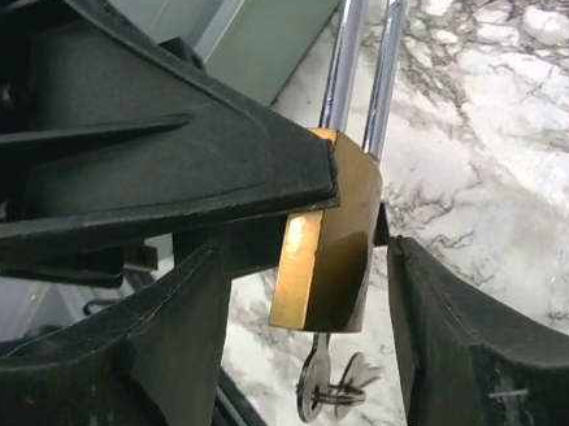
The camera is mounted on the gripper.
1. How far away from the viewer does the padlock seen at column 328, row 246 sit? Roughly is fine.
That's 113 millimetres.
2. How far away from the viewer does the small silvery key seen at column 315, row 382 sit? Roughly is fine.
That's 132 millimetres.
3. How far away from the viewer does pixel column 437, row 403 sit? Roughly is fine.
That's 88 millimetres.
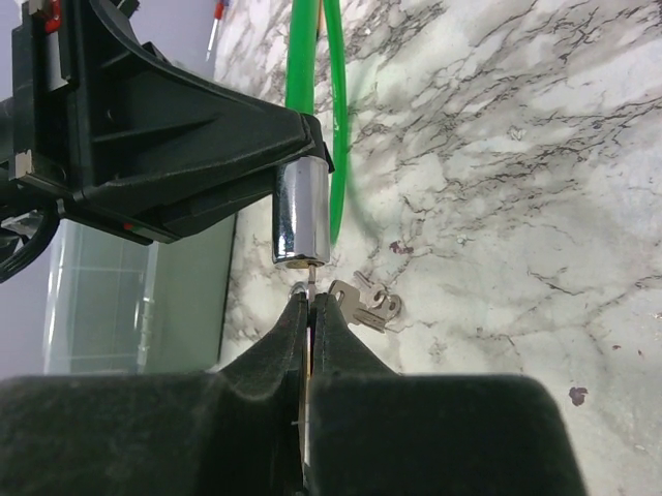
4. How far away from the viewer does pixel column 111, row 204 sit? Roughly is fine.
That's 150 millimetres.
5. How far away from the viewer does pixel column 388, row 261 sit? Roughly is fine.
That's 310 millimetres.
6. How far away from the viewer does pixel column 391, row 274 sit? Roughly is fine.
That's 306 millimetres.
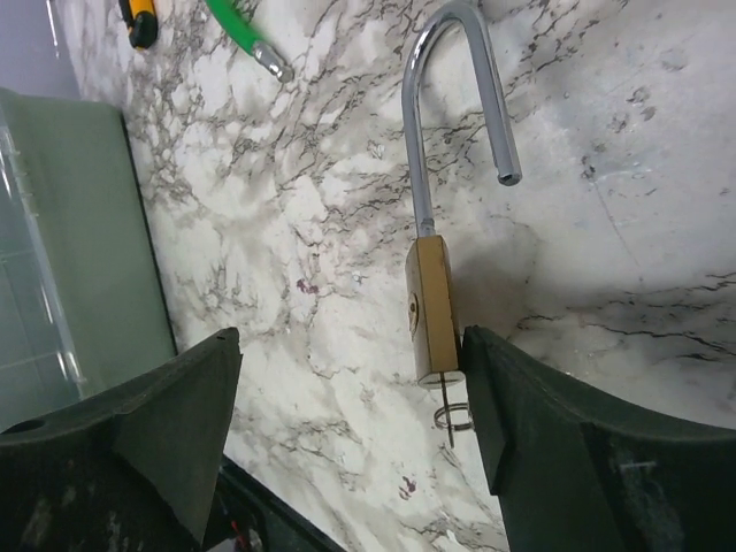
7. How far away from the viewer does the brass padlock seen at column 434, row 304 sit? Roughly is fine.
That's 145 millimetres.
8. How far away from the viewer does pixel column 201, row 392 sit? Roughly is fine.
That's 114 millimetres.
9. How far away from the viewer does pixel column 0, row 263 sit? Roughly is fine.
That's 441 millimetres.
